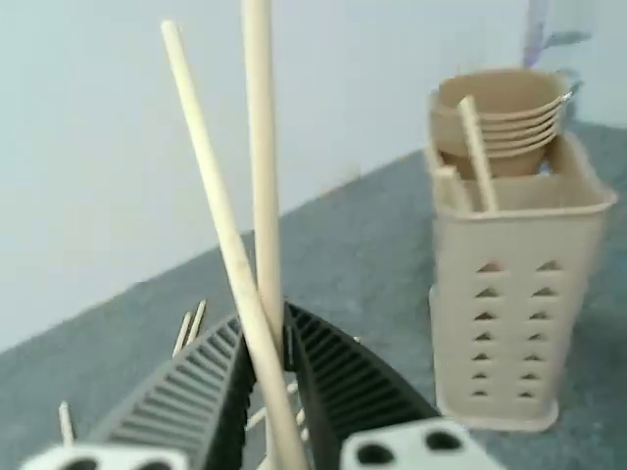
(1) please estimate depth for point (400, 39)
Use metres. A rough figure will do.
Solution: Depth: 0.63 m.
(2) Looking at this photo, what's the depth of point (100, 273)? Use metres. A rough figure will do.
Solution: 0.54 m.
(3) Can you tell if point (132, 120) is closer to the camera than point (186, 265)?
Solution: Yes
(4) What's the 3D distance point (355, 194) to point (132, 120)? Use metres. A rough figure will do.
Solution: They're about 0.33 m apart.
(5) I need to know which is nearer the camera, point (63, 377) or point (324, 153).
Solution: point (63, 377)
